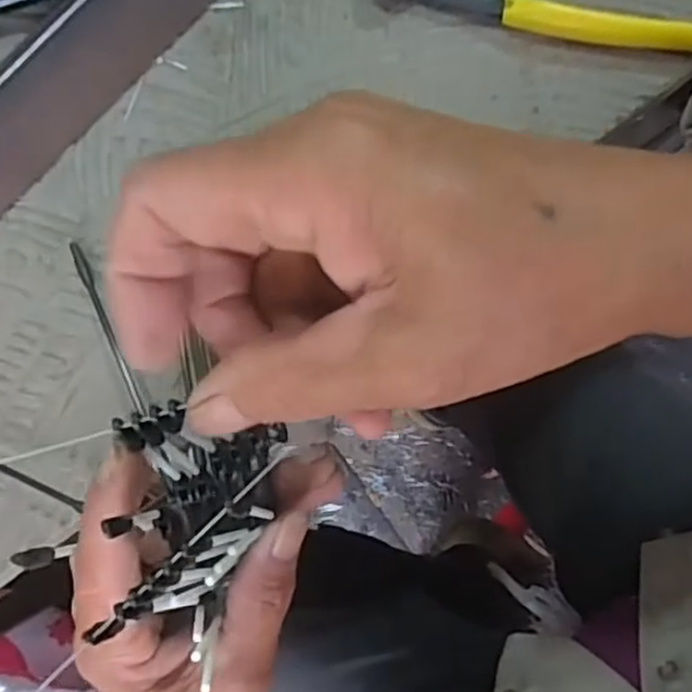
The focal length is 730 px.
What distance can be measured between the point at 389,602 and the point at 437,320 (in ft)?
1.57

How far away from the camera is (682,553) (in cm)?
43.3

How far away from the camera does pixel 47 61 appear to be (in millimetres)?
294

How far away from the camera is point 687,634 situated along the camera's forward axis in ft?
1.27

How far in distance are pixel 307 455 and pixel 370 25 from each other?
0.614 ft

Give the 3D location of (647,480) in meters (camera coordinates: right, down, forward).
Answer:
(0.189, 0.084, 0.453)

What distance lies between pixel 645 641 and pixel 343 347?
1.101 feet

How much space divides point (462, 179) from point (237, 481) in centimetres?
14.1

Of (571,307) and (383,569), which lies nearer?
(571,307)

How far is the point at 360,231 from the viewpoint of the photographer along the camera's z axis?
13.3 cm

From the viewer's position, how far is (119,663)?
219 mm

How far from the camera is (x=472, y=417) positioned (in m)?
0.52

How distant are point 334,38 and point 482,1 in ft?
0.21

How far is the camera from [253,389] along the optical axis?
0.16 meters

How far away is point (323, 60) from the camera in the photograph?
1.020ft

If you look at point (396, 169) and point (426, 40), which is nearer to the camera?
point (396, 169)

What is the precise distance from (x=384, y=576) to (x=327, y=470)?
366 millimetres

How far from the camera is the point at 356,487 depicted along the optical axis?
107.5 cm

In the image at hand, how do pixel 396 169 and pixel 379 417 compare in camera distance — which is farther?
pixel 379 417

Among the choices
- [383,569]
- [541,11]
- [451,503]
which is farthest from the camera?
[451,503]

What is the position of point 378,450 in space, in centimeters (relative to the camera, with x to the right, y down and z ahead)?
(5.0, 15.5, 108.9)

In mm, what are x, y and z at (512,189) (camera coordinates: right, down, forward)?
(31, -29, 133)

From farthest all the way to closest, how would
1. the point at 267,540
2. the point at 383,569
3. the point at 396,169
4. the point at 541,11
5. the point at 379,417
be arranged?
the point at 383,569 → the point at 541,11 → the point at 267,540 → the point at 379,417 → the point at 396,169
